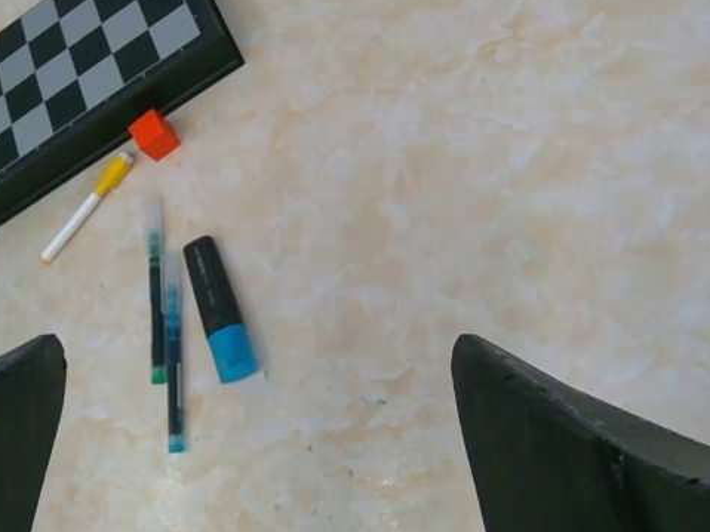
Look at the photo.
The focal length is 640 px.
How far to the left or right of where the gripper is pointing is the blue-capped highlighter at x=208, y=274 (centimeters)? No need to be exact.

Probably 4 cm to the left.

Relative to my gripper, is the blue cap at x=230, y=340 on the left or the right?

Confirmed: left.

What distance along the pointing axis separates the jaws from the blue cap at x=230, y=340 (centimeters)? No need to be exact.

The blue cap at x=230, y=340 is 15 cm ahead.

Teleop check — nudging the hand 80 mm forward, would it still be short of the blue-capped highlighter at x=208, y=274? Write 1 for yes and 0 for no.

1

